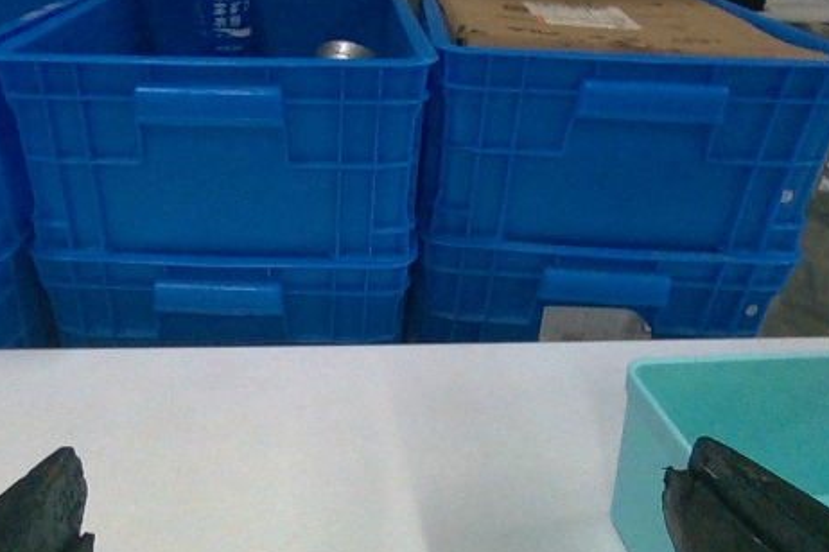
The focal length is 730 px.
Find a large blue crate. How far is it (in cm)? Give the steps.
Location: (160, 149)
Edge pixels: (16, 114), (420, 117)
Apparent size = sqrt((420 - 16)**2 + (117 - 114)**2) = 404 px
Real size ~ 29.0 cm
Depth = focal length * real size / apparent size = 730 * 29.0 / 404 = 52.4 cm
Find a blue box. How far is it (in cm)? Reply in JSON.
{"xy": [567, 149], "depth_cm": 56.6}
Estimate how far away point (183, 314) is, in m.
0.61
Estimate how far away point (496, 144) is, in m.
0.57
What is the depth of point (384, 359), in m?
0.55
